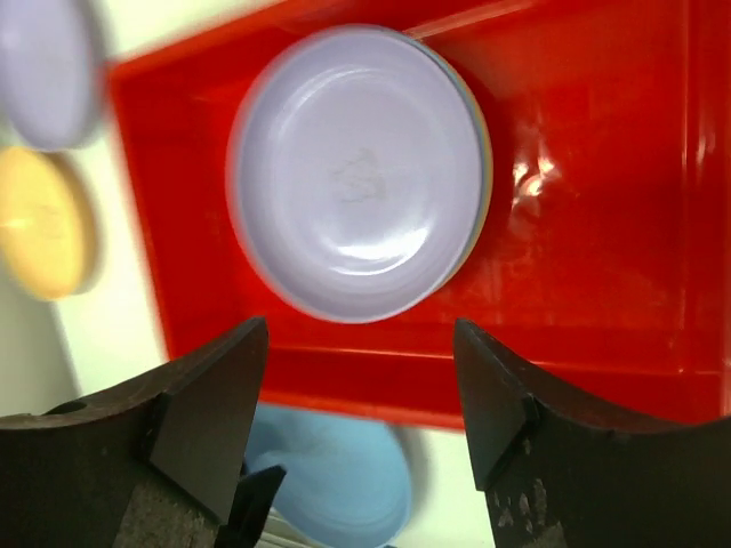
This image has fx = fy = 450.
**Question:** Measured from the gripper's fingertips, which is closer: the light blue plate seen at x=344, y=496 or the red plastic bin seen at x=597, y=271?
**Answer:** The red plastic bin

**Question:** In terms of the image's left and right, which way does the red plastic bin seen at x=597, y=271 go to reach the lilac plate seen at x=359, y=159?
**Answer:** Left

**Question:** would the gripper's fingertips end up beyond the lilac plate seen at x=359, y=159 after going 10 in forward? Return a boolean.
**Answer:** True

